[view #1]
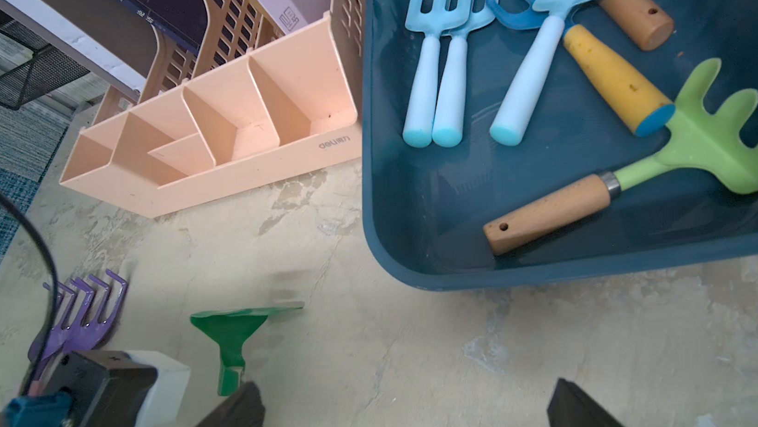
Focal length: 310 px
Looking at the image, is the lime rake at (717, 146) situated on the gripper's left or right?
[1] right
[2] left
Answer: 1
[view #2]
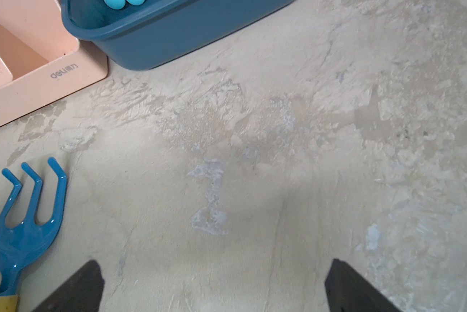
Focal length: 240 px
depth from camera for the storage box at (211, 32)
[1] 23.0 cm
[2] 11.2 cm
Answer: 1
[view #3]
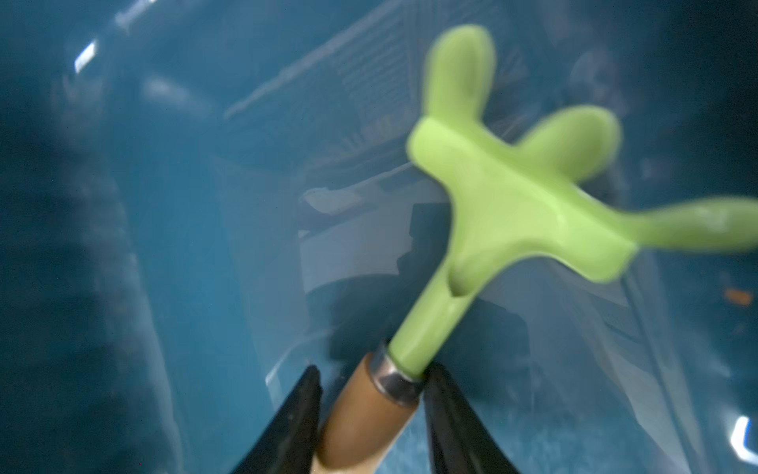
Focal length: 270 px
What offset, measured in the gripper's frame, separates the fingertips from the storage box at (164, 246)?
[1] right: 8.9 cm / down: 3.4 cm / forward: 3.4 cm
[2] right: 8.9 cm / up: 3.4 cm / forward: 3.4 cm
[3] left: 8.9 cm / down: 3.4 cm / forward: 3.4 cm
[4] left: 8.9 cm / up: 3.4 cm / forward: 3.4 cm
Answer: 4
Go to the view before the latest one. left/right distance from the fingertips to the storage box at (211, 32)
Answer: left: 0.7 cm
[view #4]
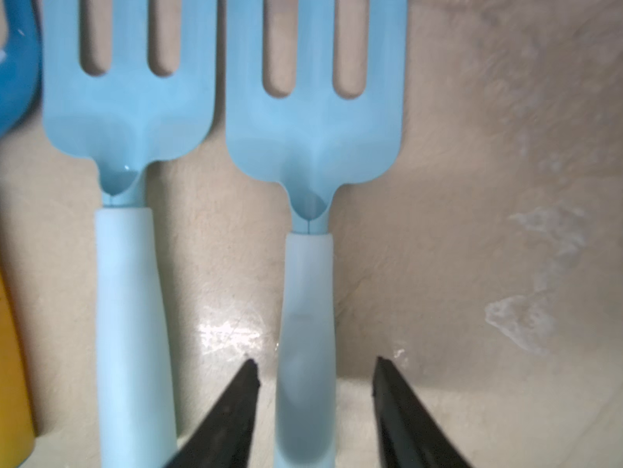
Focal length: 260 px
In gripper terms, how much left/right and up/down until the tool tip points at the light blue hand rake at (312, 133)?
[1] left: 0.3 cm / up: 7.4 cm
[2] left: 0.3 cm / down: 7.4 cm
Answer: 1
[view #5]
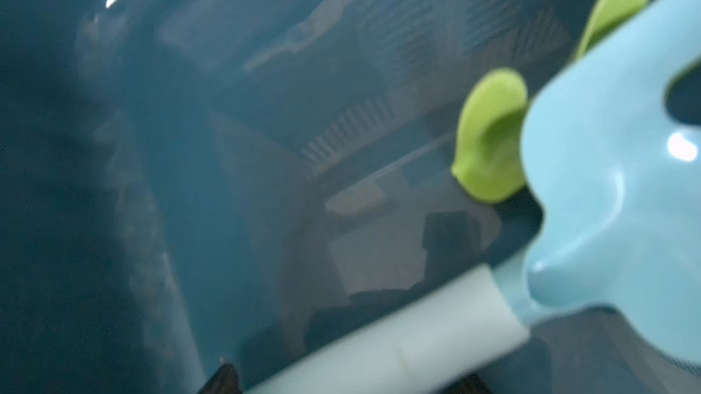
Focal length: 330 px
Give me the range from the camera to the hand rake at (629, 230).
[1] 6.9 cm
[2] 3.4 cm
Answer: 1
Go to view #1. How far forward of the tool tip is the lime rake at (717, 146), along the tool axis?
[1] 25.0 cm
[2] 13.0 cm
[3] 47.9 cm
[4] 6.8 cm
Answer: 2
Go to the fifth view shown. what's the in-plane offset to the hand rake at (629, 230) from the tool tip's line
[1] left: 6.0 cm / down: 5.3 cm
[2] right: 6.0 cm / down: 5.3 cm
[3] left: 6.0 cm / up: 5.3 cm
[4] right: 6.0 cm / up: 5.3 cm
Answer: 4
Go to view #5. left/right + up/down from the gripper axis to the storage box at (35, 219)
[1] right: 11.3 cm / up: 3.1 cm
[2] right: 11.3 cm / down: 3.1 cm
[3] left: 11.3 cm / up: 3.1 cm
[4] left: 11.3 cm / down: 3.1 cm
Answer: 3
